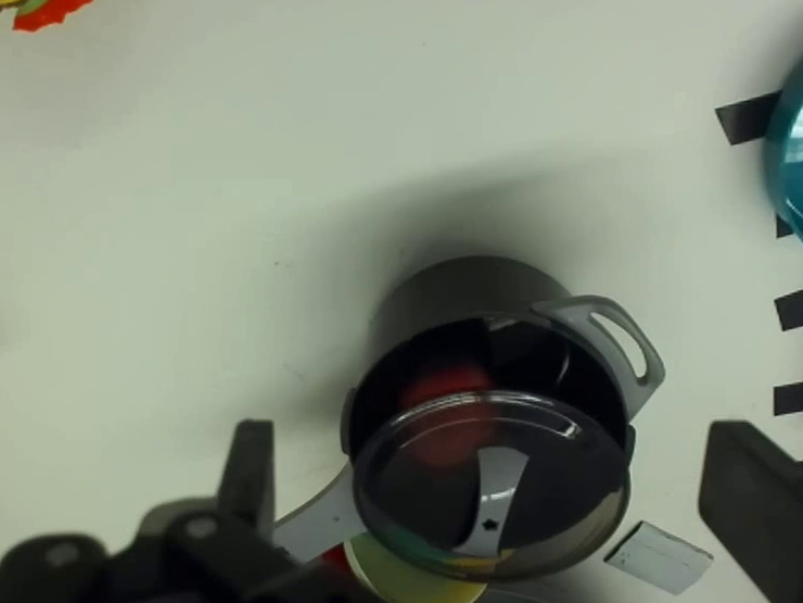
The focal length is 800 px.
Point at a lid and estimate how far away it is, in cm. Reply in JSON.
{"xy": [493, 476], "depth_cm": 31.0}
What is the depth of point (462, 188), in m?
0.37
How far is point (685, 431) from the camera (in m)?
0.43
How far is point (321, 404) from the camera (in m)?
0.43
